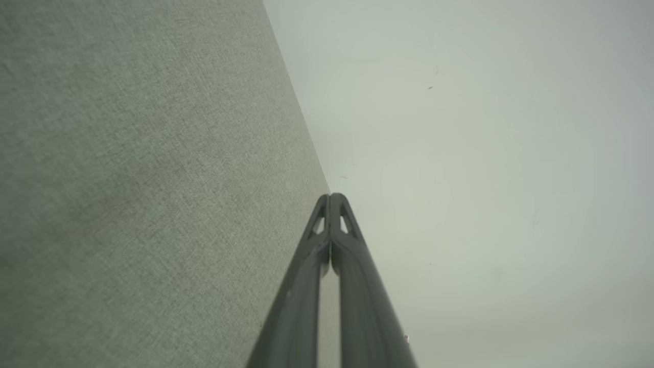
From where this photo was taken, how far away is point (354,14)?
41.4 cm

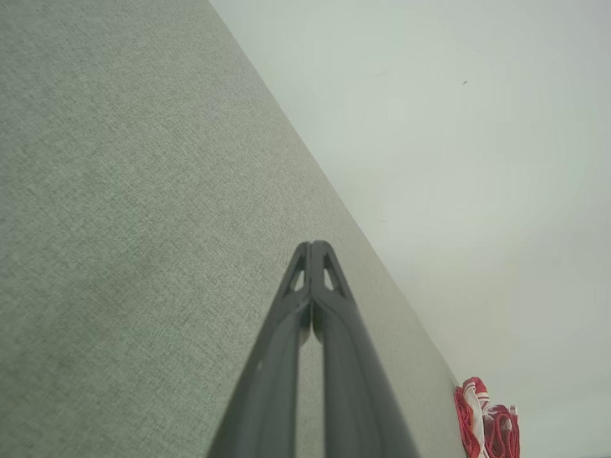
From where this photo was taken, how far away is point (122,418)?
14.4 cm

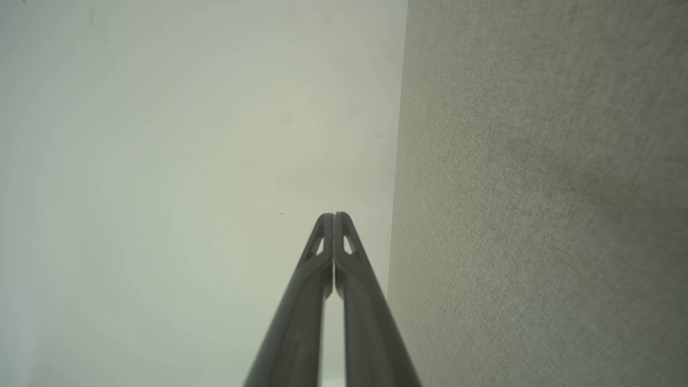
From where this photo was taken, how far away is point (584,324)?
12.8 cm

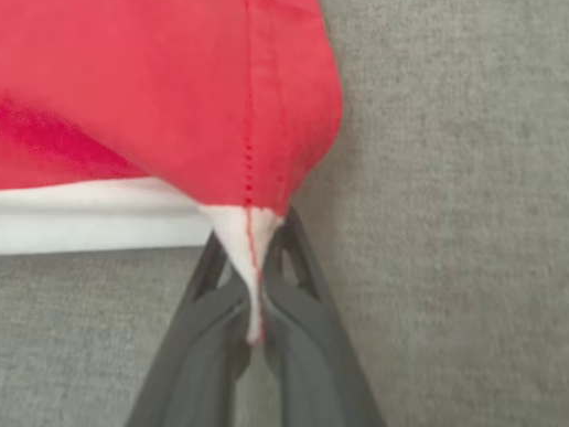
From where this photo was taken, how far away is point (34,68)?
15.2 cm

